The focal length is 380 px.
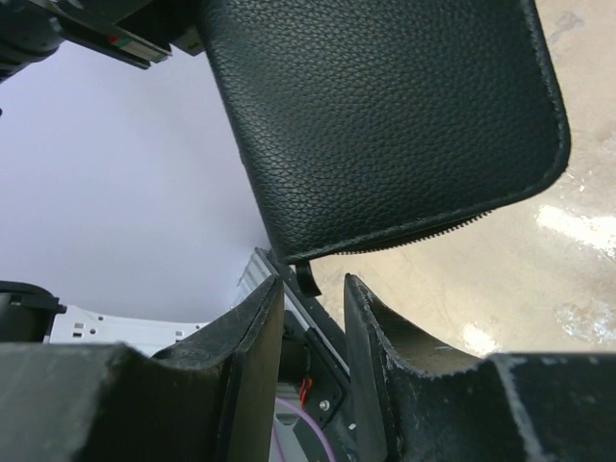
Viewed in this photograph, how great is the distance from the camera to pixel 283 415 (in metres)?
0.587

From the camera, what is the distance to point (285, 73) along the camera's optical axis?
0.134m

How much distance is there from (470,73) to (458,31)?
0.014 metres

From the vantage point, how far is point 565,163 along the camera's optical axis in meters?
0.115

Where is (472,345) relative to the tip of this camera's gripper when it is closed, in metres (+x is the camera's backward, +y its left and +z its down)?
(-0.244, -0.165, 0.095)

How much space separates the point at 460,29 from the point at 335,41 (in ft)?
0.131

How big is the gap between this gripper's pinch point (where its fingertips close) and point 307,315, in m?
0.490

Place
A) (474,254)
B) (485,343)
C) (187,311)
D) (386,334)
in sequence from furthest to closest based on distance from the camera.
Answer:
(187,311)
(474,254)
(485,343)
(386,334)

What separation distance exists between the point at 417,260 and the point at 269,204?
368 mm

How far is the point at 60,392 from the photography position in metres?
0.031

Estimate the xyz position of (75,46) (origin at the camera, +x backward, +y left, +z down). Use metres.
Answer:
(-0.518, 0.333, -0.264)

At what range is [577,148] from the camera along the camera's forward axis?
363 mm

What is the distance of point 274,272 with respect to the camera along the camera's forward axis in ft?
2.419

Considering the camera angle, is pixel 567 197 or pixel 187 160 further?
pixel 187 160

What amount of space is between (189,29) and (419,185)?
0.385 feet

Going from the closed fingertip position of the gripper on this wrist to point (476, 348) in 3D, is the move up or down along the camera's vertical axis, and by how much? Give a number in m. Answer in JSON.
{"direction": "down", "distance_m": 0.098}

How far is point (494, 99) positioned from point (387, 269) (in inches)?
16.11

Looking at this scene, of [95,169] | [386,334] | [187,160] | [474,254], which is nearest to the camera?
[386,334]

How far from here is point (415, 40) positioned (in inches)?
4.74

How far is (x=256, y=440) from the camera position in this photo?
8.5 cm

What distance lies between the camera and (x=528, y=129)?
0.115 m

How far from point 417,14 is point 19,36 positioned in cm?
15.9

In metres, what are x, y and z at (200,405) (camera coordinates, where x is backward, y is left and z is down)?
(-0.052, 0.016, 0.023)

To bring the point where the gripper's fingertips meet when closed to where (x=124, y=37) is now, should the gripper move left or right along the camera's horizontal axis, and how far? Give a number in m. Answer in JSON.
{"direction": "left", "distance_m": 0.074}

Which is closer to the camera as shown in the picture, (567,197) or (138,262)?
(567,197)

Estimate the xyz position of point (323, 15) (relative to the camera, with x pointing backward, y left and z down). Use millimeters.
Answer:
(-128, -3, -75)

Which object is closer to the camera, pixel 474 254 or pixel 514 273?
pixel 514 273
